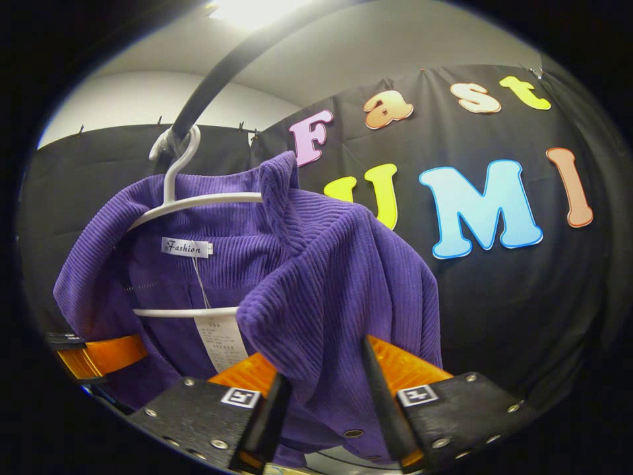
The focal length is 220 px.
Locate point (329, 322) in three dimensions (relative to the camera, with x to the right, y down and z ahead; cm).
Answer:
(0.8, 6.0, 12.2)

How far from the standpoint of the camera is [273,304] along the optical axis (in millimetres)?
88

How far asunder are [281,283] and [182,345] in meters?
0.17

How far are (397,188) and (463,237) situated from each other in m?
0.31

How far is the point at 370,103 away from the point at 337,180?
46.0 cm

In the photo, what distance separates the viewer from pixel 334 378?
0.11 meters

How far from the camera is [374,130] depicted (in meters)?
0.78

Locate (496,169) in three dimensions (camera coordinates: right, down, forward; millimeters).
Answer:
(585, -263, 470)

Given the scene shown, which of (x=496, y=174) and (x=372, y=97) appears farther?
(x=372, y=97)

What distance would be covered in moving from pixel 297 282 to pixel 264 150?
4.509 ft

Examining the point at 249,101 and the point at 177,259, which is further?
the point at 249,101

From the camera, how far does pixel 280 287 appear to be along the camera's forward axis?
9.5 centimetres

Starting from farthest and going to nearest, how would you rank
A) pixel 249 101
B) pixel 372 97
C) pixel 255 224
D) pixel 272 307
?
pixel 249 101
pixel 372 97
pixel 255 224
pixel 272 307

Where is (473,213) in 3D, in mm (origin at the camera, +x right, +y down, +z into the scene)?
(500, -92, 537)

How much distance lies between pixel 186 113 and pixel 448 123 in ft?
2.76

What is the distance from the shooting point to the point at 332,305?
0.406 ft

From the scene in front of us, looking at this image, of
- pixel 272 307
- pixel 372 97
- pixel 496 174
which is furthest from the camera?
pixel 372 97

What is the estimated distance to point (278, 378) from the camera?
8.3cm

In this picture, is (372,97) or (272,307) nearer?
(272,307)

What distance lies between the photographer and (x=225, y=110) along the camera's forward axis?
193.8cm

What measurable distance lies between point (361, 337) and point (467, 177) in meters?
0.71

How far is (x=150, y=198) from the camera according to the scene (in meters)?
0.15

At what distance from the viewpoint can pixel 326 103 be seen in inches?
36.71
